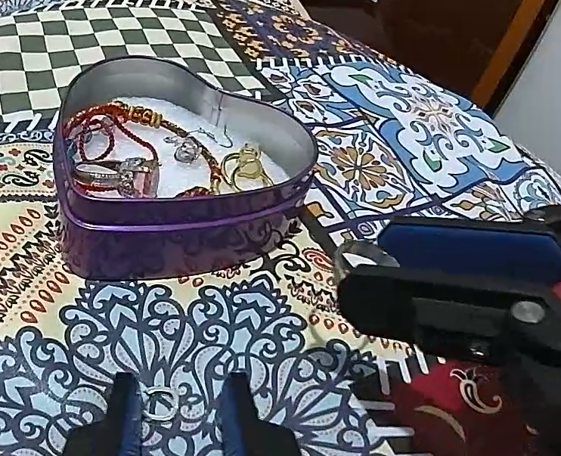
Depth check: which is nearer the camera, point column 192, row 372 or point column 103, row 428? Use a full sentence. Looking at point column 192, row 372 and point column 103, row 428, the camera sits closer to point column 103, row 428.
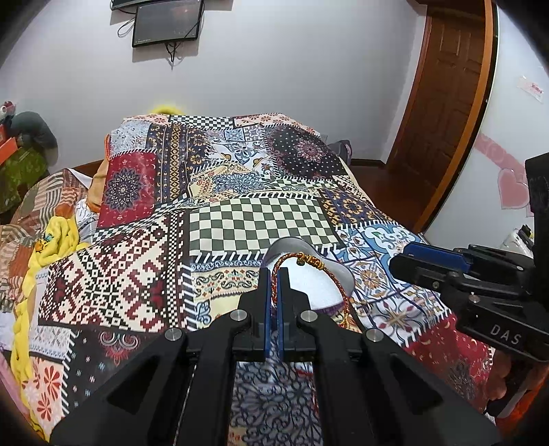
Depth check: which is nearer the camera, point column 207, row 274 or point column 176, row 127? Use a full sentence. Looking at point column 207, row 274 and point column 176, row 127, the camera sits closer to point column 207, row 274.
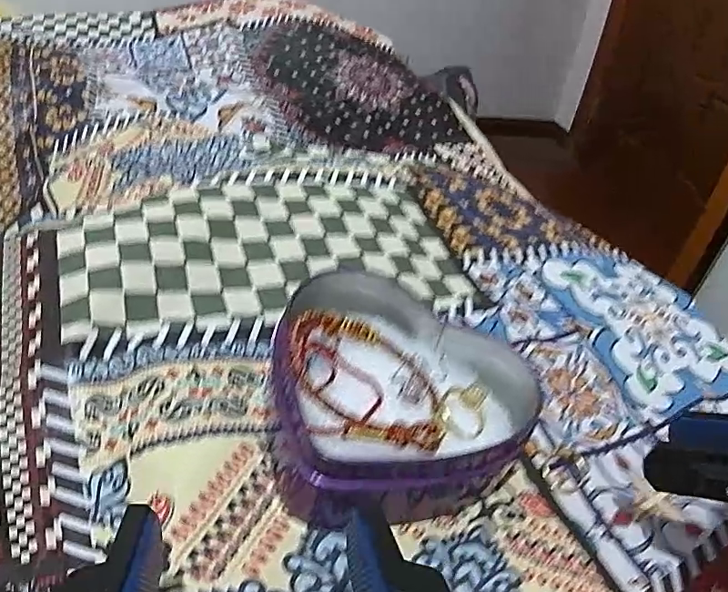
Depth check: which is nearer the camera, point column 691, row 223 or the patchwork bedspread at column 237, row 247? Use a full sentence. Looking at point column 691, row 223 and the patchwork bedspread at column 237, row 247, the camera sits closer to the patchwork bedspread at column 237, row 247.
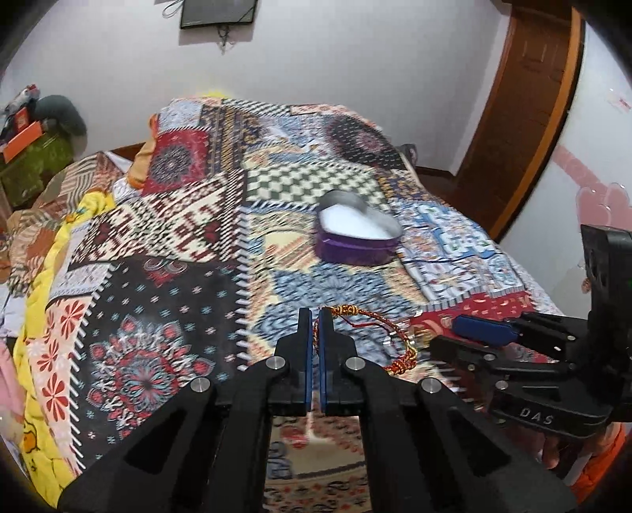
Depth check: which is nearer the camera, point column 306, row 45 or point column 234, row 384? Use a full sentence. Looking at point column 306, row 45 and point column 234, row 384, the camera sits closer to point column 234, row 384.
